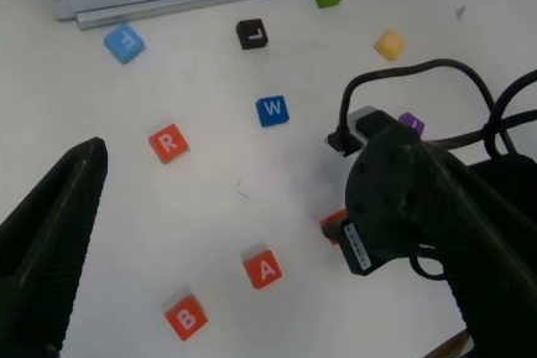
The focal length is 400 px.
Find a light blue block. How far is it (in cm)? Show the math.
Pixel: (123, 41)
Edge pixels: (113, 30), (135, 56)
Span in pixels = sqrt((135 - 113)**2 + (56 - 30)**2) = 34 px
Physical span ~ 3.5 cm
Distance = focal length * physical span / span in pixels = 400 * 3.5 / 34 = 41.2 cm
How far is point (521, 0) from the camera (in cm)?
65.2
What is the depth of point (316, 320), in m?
0.427
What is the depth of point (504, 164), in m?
0.237
